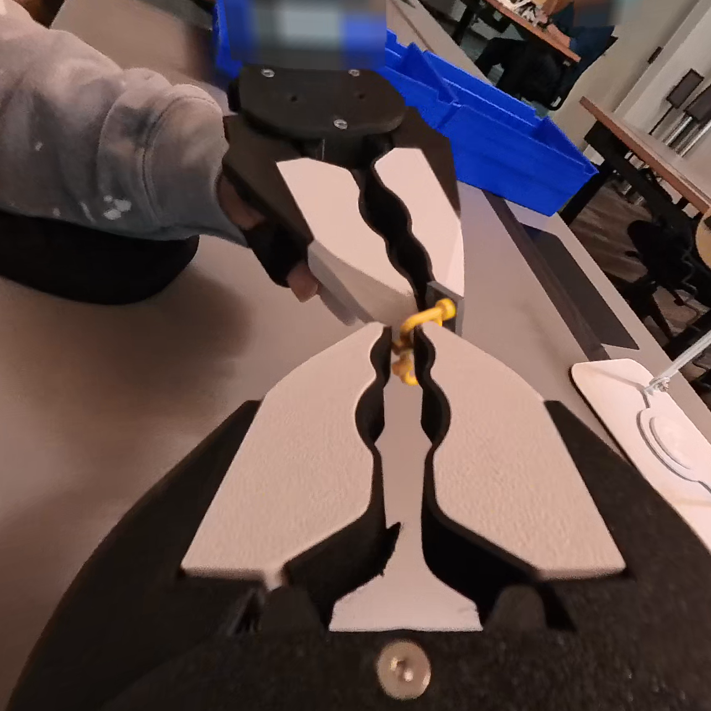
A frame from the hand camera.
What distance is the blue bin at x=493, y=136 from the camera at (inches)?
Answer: The blue bin at x=493, y=136 sits about 24.7 inches away.
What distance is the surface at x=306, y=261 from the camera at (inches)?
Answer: The surface at x=306, y=261 sits about 6.8 inches away.
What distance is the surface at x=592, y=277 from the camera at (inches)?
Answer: The surface at x=592, y=277 sits about 26.3 inches away.
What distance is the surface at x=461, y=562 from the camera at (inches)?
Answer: The surface at x=461, y=562 sits about 2.7 inches away.
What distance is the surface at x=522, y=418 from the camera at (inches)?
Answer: The surface at x=522, y=418 sits about 3.4 inches away.
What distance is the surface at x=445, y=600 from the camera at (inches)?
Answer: The surface at x=445, y=600 sits about 9.7 inches away.
